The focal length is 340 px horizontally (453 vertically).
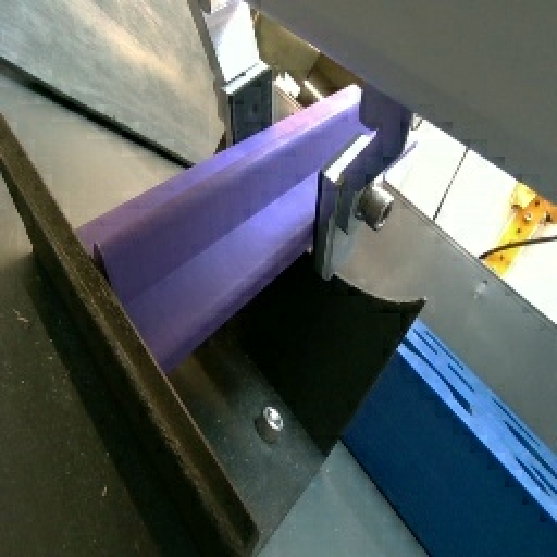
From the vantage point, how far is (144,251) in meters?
0.096

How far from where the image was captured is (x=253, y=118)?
13.7 centimetres

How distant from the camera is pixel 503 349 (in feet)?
1.579

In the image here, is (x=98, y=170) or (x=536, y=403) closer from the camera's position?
(x=98, y=170)

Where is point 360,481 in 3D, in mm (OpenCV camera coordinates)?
(45, 78, 171)

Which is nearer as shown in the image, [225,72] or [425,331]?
[225,72]

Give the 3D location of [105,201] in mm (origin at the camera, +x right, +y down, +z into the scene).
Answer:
(-101, -35, 205)

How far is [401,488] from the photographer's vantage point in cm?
17.2

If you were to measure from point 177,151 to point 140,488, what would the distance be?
0.335 metres

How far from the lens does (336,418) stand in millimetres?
150

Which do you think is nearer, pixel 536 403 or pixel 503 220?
pixel 536 403

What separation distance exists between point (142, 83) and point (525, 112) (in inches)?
14.40

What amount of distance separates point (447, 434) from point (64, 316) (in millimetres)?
171

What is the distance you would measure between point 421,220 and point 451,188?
0.356 feet

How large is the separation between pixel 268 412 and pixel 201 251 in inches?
2.30

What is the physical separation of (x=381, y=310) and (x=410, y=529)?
3.64 inches

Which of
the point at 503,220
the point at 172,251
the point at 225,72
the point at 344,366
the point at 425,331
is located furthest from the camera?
the point at 503,220

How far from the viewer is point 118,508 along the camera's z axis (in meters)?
0.086

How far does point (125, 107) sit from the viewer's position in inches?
12.74

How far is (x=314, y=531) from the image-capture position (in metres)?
0.127

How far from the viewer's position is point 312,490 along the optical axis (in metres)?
0.143

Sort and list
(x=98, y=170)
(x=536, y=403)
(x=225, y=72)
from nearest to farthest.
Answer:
(x=225, y=72) → (x=98, y=170) → (x=536, y=403)

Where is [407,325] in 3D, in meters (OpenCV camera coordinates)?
(0.055, 0.014, 0.137)
